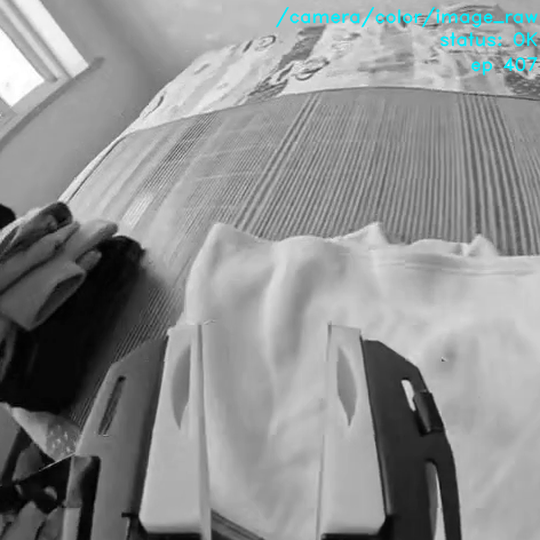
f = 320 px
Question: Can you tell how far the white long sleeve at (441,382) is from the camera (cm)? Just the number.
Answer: 26.7

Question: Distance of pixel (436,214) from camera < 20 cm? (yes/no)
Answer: No.

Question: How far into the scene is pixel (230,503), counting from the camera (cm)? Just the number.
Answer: 25.4

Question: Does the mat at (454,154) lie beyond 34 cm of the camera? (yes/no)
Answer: Yes.

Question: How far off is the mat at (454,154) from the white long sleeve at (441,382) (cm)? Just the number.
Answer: 39.3

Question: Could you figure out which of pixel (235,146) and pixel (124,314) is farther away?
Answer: pixel (235,146)

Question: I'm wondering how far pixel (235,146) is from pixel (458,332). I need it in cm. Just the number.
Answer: 61.2

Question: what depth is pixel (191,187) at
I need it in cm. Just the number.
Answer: 67.1

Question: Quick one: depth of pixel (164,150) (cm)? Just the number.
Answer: 87.1

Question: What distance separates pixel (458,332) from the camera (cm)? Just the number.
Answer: 29.0

